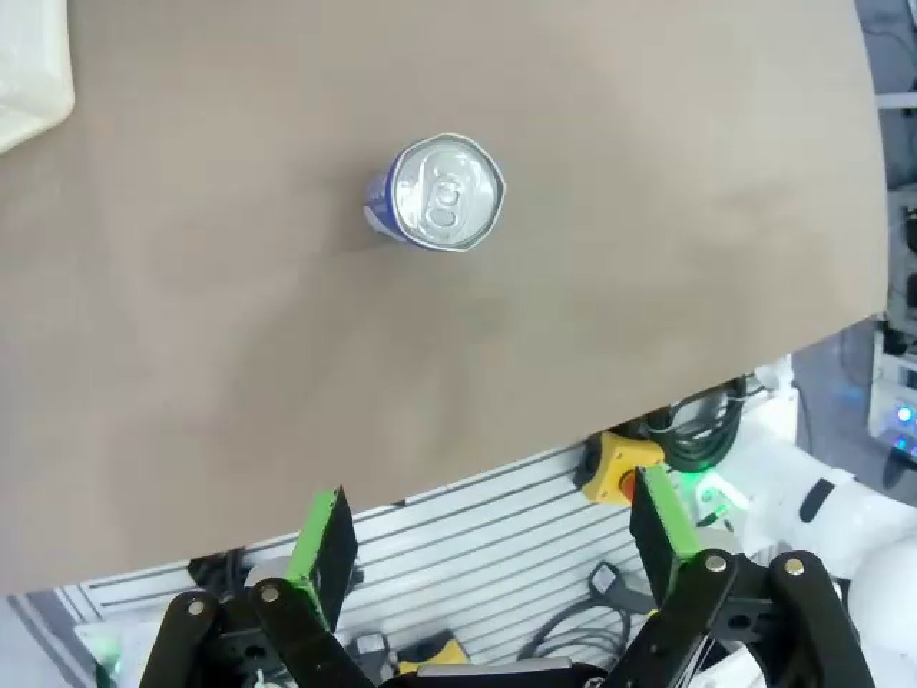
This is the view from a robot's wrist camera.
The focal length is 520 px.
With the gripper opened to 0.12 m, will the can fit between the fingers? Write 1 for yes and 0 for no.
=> 1
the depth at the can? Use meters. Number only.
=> 0.217
